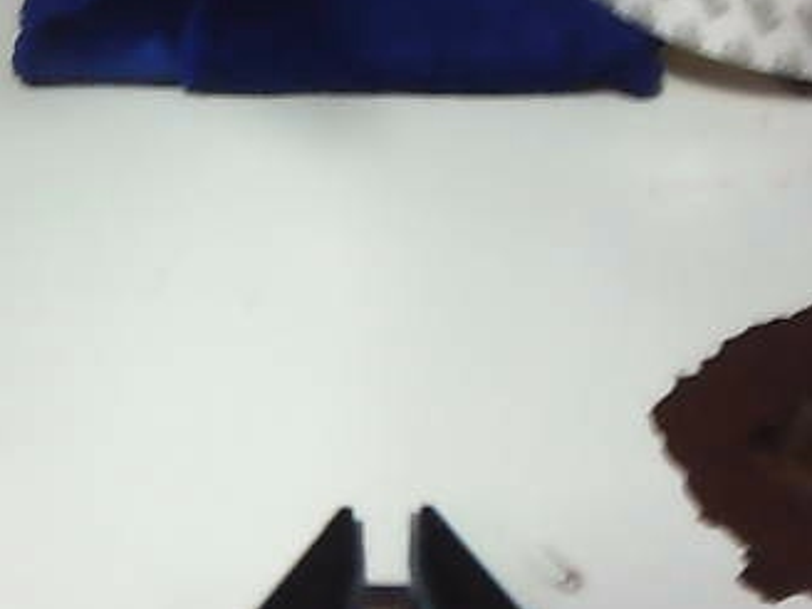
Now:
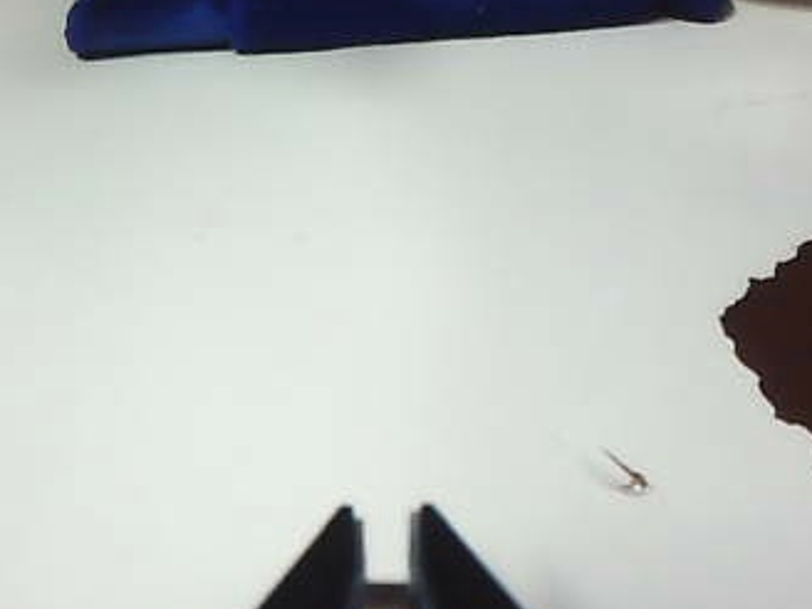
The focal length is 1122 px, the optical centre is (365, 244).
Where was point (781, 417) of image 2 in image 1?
[702, 517]
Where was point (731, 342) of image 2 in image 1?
[658, 440]
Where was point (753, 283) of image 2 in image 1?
[679, 380]
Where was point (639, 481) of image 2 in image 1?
[573, 579]
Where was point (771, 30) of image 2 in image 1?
[699, 113]
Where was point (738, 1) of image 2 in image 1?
[669, 79]
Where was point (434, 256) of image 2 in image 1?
[381, 330]
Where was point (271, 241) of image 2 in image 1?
[221, 303]
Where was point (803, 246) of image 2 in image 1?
[725, 344]
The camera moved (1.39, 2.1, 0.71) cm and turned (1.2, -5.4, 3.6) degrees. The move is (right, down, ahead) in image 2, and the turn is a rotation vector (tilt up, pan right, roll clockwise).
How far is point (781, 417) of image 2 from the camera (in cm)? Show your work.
In image 1: (702, 517)
Lens distortion: small
Without the rotation = (702, 517) rotated by (-1.2, 5.4, -3.6) degrees = (841, 526)
Parallax in y = 526 - 417 = 109 px
Pixels from centre = 526 - 244 = 282 px
Depth = (focal length * move down - pixels from centre * move ahead) / parallax = (1122 * 2.1 - 282 * 0.71) / 109 = (2356.2 - 200.22) / 109 = 2155.98 / 109 = 19.8 cm
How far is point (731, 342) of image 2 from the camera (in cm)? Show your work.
In image 1: (658, 440)
Lens distortion: small
Without the rotation = (658, 440) rotated by (-1.2, 5.4, -3.6) degrees = (789, 448)
Parallax in y = 448 - 342 = 106 px
Pixels from centre = 448 - 244 = 204 px
Depth = (focal length * move down - pixels from centre * move ahead) / parallax = (1122 * 2.1 - 204 * 0.71) / 106 = (2356.2 - 144.84) / 106 = 2211.36 / 106 = 20.9 cm
